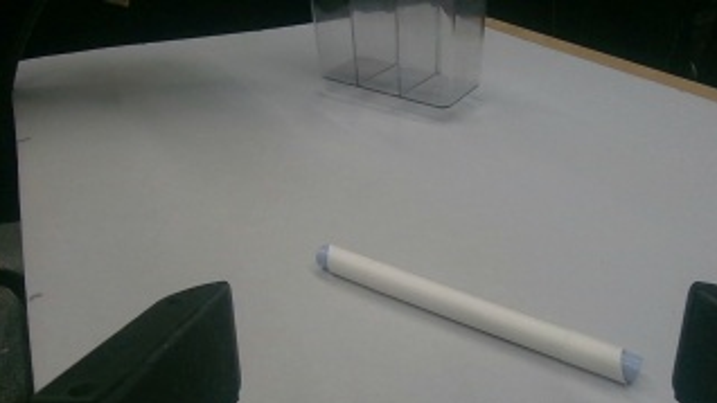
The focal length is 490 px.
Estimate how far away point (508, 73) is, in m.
0.485
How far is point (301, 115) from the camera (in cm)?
38.0
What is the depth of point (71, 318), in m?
0.207
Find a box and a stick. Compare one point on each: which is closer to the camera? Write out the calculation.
Box: at (400, 50), depth ≈ 38.6 cm
Stick: at (479, 311), depth ≈ 20.3 cm
Depths: 20.3 < 38.6
Closer to the camera: stick
